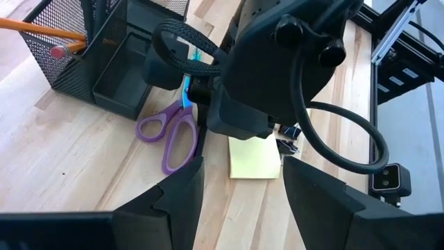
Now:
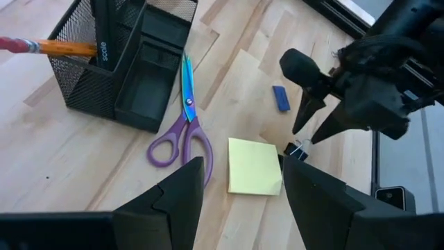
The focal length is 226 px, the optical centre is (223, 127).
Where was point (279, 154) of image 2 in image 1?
[277, 139]
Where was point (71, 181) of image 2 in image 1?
[85, 176]
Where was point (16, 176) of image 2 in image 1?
[36, 174]
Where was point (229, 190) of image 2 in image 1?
[231, 176]
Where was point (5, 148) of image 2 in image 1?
[23, 149]
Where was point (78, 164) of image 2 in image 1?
[89, 160]
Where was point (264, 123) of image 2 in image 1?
hidden
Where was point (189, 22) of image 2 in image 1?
[182, 15]
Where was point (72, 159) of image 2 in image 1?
[84, 156]
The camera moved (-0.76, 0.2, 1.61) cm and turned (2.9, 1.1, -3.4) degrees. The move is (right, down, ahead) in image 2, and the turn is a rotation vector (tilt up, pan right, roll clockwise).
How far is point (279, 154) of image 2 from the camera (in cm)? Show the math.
In image 1: (277, 139)
Lens distortion: small
With the camera's turn undone = (277, 139) rotated by (-2.9, -1.1, 3.4) degrees = (272, 153)
Disparity in x = 272 - 279 = -7 px, too small to triangulate
Estimated depth ≈ 34.6 cm
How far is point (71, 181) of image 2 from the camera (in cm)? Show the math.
In image 1: (85, 176)
Lens distortion: small
With the camera's turn undone = (85, 176) rotated by (-2.9, -1.1, 3.4) degrees = (74, 180)
Disparity in x = 74 - 71 = 3 px, too small to triangulate
Estimated depth ≈ 22.9 cm
